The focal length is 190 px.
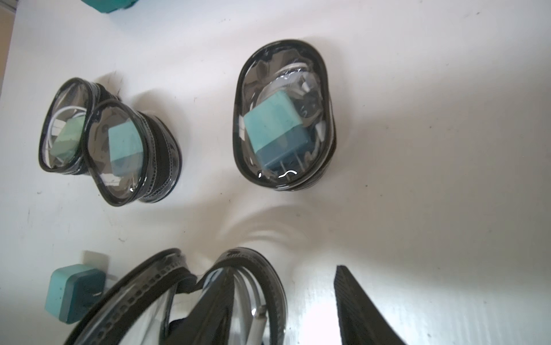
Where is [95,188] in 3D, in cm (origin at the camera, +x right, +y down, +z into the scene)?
(-23.0, 2.2, 24.0)

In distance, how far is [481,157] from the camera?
0.128 metres

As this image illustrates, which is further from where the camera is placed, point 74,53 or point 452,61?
point 74,53

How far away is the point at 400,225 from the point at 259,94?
5.37 inches

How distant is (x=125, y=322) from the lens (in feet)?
0.312

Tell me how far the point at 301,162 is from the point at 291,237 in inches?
2.45

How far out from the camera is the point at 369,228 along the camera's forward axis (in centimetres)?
14.2

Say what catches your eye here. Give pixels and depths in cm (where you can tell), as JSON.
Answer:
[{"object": "filled pouch", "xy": [62, 125], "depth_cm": 22.2}, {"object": "loose teal adapter", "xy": [74, 296], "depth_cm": 19.4}, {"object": "coiled cable", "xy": [248, 294]}]

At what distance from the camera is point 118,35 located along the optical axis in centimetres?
27.3

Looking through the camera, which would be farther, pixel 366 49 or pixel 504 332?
pixel 366 49

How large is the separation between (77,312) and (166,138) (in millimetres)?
187

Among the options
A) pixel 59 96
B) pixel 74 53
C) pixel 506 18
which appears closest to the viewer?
pixel 506 18

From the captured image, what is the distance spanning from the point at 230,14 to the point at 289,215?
0.693ft

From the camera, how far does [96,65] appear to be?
0.916 feet

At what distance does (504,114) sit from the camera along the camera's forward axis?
0.127 m

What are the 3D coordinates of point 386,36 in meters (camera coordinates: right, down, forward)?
(0.087, -0.100, 0.158)

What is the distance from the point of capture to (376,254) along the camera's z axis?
0.138 meters

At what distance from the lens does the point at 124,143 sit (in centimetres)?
18.0
